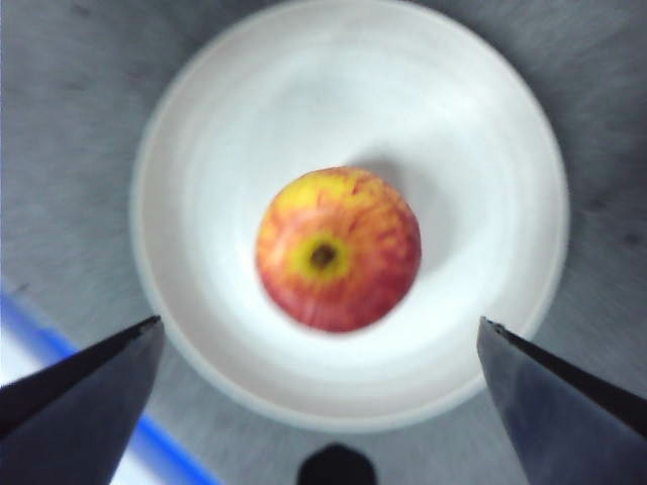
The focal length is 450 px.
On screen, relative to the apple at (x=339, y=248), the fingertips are lower.
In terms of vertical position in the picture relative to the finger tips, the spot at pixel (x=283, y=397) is further down.
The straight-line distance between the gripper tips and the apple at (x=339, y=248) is 0.05 m.
